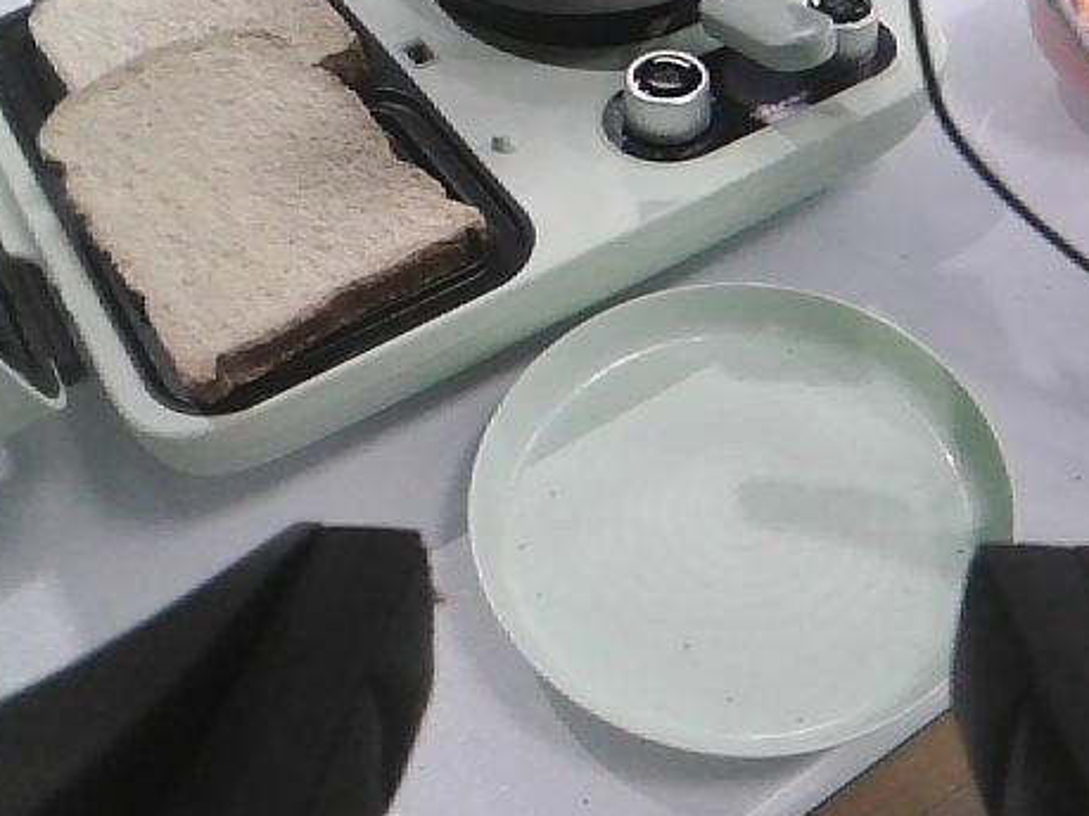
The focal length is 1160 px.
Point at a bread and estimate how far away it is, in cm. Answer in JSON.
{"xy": [233, 179], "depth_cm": 39.9}
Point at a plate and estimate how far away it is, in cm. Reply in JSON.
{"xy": [739, 487], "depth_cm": 41.1}
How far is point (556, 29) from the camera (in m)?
0.47
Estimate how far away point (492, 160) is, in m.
0.44
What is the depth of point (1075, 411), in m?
0.44
